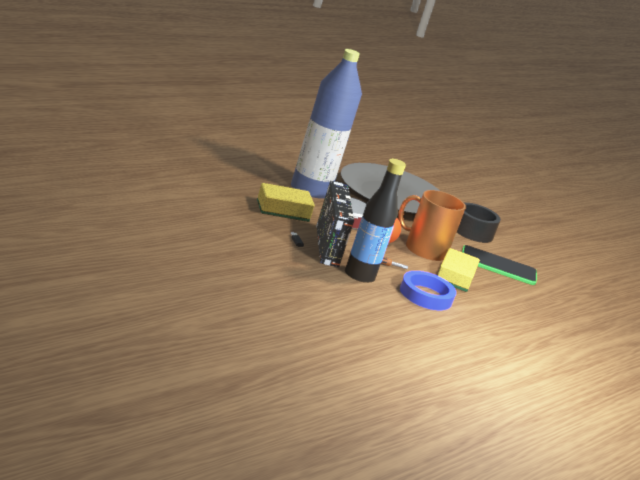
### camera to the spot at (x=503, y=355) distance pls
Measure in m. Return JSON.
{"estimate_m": 1.94}

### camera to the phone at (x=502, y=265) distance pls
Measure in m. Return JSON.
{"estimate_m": 2.28}

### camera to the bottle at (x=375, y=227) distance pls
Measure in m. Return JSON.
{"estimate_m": 2.00}

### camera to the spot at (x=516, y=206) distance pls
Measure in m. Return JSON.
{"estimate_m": 2.65}

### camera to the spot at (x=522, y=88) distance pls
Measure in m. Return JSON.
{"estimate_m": 3.70}

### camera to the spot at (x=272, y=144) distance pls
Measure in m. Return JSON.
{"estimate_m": 2.56}

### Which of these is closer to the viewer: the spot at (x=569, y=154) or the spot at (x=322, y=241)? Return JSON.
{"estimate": "spot at (x=322, y=241)"}

